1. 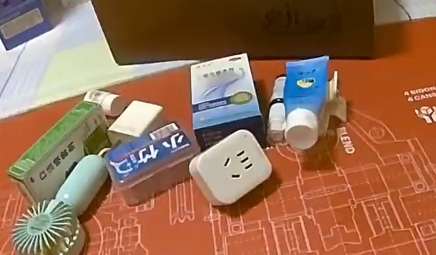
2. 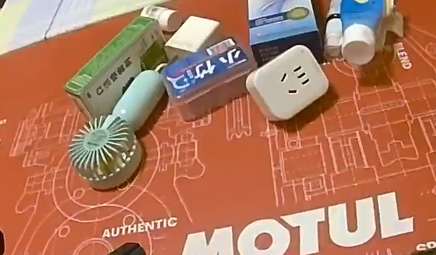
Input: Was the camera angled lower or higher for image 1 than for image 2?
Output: higher
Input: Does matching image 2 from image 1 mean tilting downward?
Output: yes
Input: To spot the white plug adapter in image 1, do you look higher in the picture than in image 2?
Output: no
